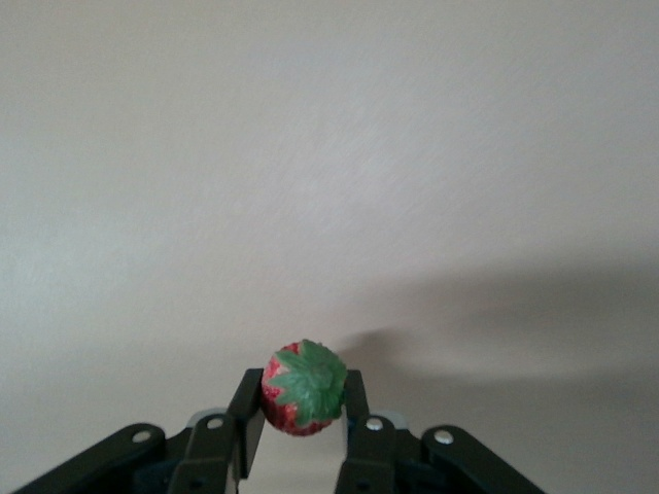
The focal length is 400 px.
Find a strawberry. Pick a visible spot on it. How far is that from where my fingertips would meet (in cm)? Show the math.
Where the fingertips would meet: pixel (305, 393), depth: about 16.4 cm
Strawberry: pixel (302, 389), depth: about 13.8 cm
Forward = object depth - fingertip depth = 13.8 - 16.4 = -2.6 cm
Right of the fingertips: about 0.0 cm
Down from the fingertips: about -1.1 cm
Distance = sqrt(forward^2 + right^2 + down^2) = sqrt((-2.6)^2 + 0.0^2 + (-1.1)^2) = 2.8 cm
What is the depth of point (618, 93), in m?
0.167
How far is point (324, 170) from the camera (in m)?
0.206
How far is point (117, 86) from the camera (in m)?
0.240
